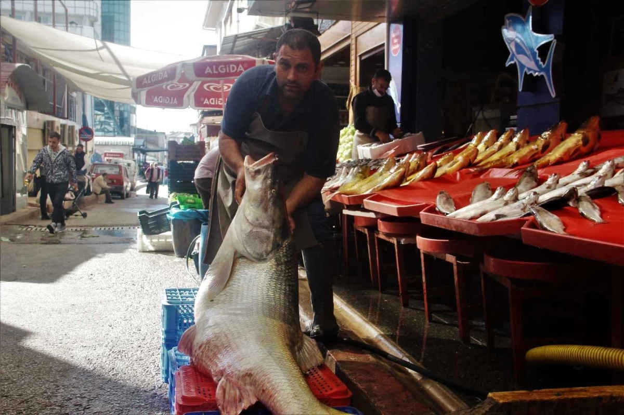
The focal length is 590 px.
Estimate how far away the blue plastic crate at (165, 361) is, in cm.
402.5
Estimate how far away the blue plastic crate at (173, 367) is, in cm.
322.9
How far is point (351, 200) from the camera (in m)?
5.555
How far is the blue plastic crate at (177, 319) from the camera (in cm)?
379.9
